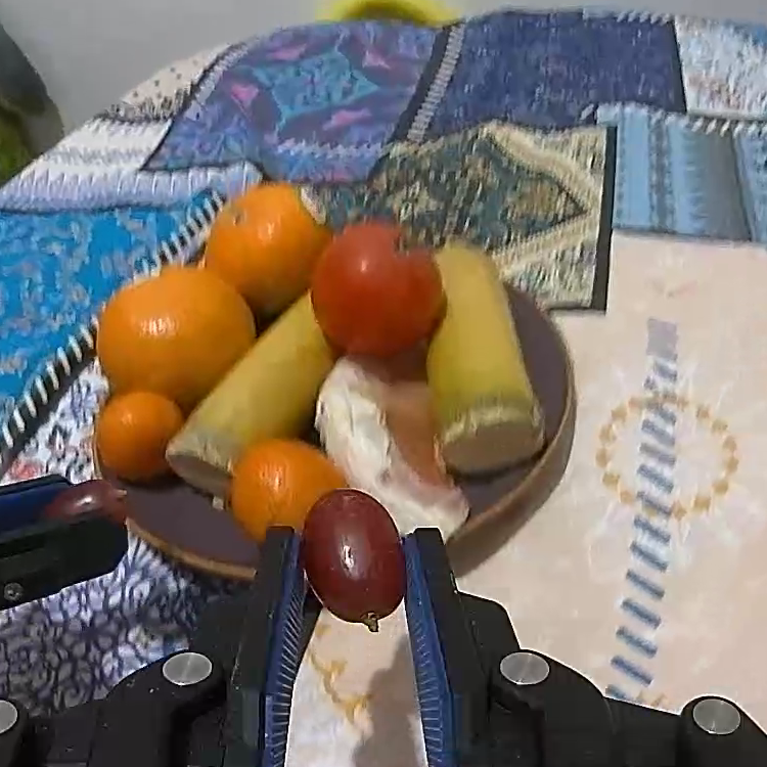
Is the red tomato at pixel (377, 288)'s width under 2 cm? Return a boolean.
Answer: False
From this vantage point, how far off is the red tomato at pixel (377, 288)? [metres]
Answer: I'd estimate 0.217 m.
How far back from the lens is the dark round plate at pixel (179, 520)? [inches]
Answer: The depth is 8.5 in.
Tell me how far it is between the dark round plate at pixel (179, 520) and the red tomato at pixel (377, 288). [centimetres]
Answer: 10.7 cm or so.
